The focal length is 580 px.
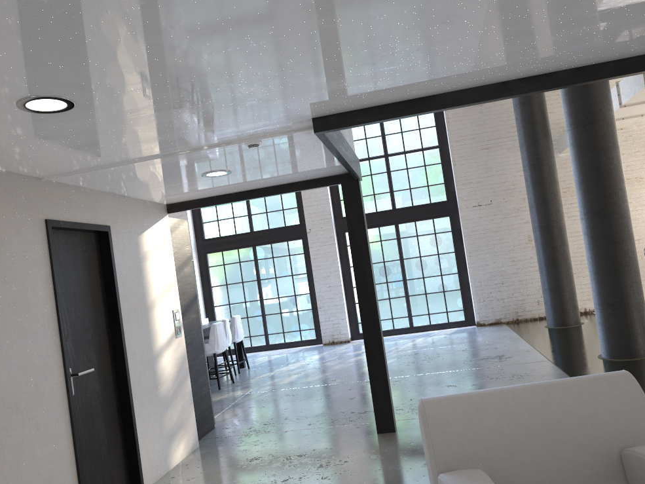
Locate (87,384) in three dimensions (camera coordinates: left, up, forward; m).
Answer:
(1.60, -0.97, 3.94)

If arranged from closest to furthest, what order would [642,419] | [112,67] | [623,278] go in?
[112,67] < [642,419] < [623,278]

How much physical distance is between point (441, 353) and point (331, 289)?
135 inches

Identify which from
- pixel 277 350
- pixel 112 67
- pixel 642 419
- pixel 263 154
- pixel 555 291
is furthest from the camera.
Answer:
pixel 277 350

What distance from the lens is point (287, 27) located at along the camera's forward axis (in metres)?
2.01

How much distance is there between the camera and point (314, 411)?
609 centimetres

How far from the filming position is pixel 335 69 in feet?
8.20

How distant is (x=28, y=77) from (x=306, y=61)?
1040 mm

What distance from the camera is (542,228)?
9621 mm

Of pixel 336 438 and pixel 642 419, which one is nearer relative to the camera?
pixel 642 419

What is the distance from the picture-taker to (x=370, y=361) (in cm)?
498

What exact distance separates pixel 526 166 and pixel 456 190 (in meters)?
1.74

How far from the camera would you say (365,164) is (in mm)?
11878

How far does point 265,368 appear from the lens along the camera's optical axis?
9.64 m

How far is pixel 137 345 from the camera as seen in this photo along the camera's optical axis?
14.9ft

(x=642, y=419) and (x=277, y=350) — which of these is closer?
(x=642, y=419)

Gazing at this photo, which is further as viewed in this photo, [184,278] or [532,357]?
[532,357]

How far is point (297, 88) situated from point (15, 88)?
45.4 inches

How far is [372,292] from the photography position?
500 centimetres

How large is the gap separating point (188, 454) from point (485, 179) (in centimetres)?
802

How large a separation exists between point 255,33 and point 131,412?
3253mm

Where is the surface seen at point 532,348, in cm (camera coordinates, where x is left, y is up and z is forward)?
(-288, -147, 796)

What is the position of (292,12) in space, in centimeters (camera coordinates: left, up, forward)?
(10, 75, 190)
